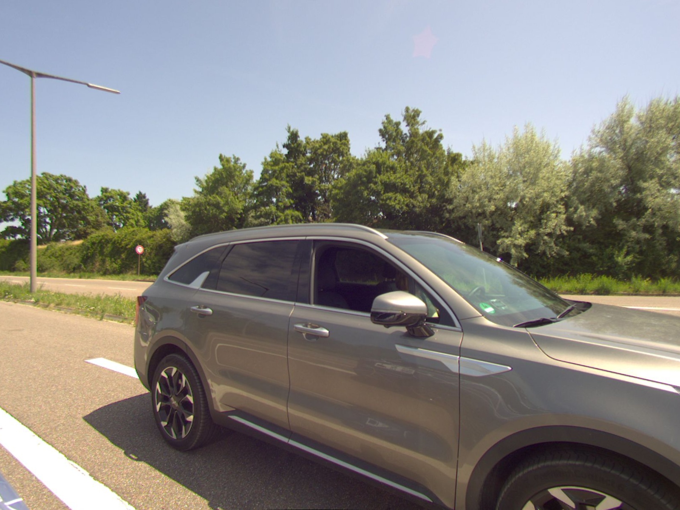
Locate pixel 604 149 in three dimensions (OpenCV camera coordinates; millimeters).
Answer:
(13786, -5343, 22943)

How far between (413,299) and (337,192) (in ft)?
69.5

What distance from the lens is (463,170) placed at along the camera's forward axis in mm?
25171

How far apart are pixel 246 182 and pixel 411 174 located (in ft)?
40.2

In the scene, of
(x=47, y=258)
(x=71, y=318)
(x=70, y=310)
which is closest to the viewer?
(x=71, y=318)

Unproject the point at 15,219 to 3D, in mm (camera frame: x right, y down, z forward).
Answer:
(-44293, -4676, 55352)

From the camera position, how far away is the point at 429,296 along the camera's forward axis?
332 cm

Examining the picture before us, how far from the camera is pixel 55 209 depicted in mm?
56126

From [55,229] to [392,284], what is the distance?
67.5 meters

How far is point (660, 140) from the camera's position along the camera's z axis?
20.0m

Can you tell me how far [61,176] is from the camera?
191 feet

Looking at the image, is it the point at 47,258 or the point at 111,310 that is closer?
the point at 111,310

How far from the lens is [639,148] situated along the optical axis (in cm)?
2087

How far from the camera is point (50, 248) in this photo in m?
50.4

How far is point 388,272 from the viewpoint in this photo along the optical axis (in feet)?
11.4

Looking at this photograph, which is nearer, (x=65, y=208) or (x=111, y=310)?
(x=111, y=310)

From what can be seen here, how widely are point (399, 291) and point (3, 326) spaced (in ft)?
35.3

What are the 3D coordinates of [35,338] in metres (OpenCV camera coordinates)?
(-5.98, 1.59, 7.98)

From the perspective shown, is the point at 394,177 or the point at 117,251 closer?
the point at 394,177

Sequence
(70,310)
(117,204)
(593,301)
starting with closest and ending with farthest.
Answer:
(593,301) < (70,310) < (117,204)

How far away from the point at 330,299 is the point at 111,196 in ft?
279

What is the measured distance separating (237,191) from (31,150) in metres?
16.2

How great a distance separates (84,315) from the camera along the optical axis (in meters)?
11.2
